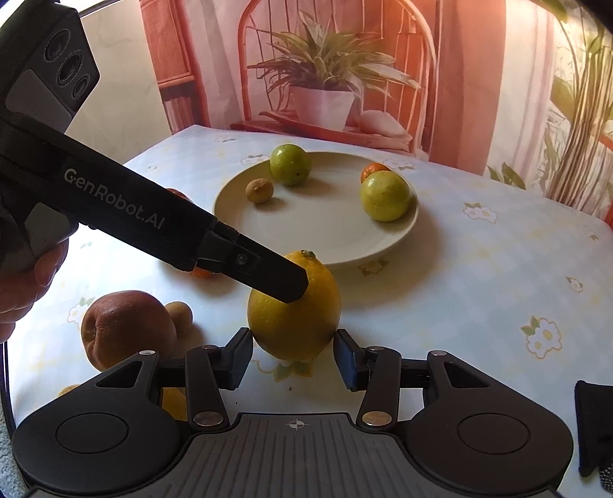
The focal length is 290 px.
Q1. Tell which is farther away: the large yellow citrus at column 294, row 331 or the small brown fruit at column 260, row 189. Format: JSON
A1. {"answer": "small brown fruit"}

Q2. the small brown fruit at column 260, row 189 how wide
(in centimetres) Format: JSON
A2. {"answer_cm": 2.9}

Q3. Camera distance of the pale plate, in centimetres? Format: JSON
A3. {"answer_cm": 27.7}

